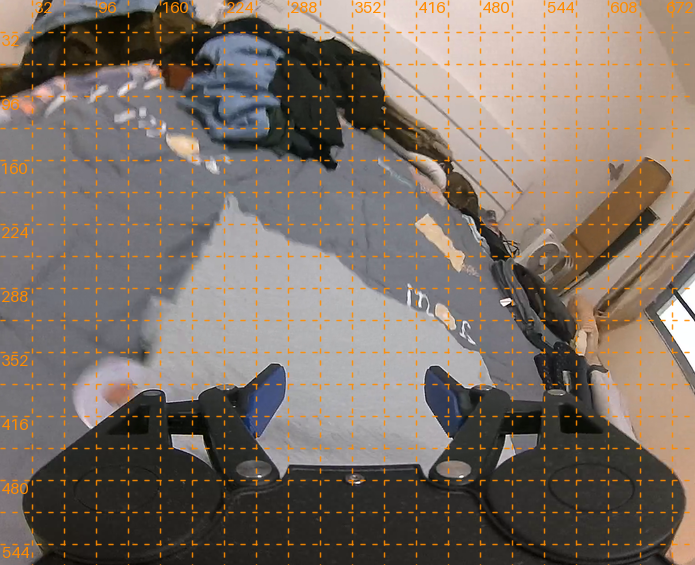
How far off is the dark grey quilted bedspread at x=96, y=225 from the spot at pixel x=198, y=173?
18.1 centimeters.
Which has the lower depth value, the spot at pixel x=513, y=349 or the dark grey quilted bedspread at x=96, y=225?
The dark grey quilted bedspread at x=96, y=225.
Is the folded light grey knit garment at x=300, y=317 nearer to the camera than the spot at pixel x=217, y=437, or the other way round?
The spot at pixel x=217, y=437.
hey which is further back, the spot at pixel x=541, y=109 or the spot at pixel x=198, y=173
The spot at pixel x=541, y=109.
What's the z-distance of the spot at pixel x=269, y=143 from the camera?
58.8 centimeters.
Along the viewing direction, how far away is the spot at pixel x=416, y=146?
141.1 centimeters.
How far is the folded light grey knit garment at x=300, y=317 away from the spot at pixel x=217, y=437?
26.8 centimeters.
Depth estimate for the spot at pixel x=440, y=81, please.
147.4 centimeters.
